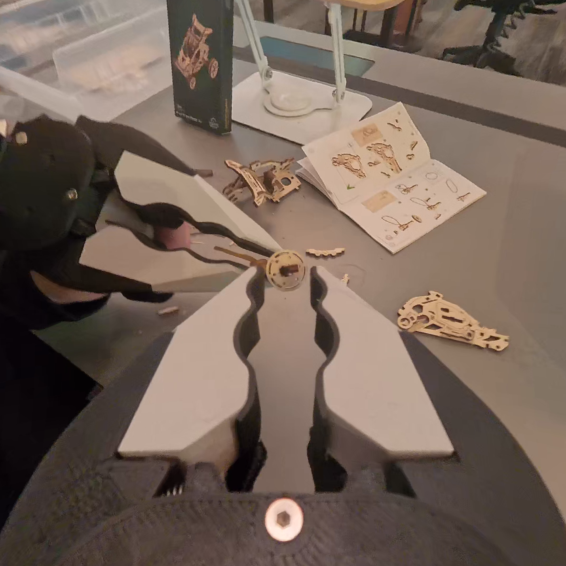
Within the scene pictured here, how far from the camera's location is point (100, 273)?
0.547 feet

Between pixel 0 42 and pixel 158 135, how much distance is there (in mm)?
301

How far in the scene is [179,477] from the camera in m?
0.060

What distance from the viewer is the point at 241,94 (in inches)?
21.67

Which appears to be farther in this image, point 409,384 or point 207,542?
point 409,384

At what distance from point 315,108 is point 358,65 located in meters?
0.185

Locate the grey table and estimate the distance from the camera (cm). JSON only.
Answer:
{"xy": [484, 207], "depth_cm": 38.2}

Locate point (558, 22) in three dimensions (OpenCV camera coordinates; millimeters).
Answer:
(2076, -1948, 2487)

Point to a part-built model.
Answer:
(262,181)

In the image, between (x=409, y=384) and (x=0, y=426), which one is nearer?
(x=409, y=384)

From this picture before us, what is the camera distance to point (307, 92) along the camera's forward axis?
549 mm

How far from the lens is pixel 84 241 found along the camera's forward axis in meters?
0.170

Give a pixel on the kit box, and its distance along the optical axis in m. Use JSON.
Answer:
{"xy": [198, 39], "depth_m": 0.421}

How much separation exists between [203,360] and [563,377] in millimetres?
319

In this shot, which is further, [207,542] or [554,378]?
[554,378]

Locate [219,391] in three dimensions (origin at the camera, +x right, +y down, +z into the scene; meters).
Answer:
(-0.015, 0.026, 0.074)

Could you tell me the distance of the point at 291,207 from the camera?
0.393m

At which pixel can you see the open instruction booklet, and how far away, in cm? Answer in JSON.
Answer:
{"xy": [389, 179], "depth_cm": 41.1}

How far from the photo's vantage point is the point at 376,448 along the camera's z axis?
6.2 centimetres

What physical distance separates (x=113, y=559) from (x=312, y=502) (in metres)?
0.030

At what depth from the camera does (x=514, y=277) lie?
1.058 ft
